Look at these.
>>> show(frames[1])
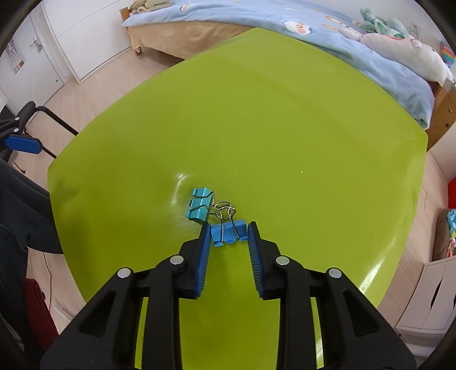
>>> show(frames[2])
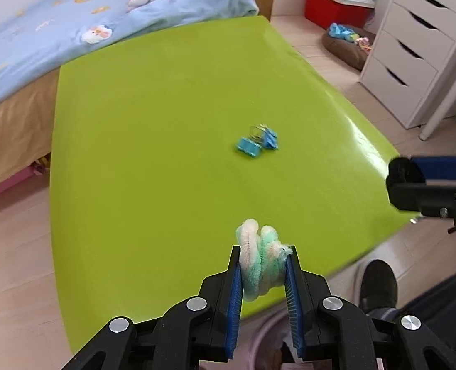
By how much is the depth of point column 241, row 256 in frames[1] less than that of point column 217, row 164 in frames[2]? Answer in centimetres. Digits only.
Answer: 16.4
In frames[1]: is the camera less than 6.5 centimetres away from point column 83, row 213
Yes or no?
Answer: No.
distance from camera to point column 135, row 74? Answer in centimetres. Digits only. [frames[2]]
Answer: 39.7
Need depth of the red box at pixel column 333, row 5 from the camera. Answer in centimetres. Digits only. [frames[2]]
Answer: 122.4
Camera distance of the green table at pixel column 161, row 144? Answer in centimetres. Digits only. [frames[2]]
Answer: 30.4
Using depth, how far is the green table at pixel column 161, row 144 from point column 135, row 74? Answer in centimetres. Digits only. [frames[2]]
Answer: 19.0
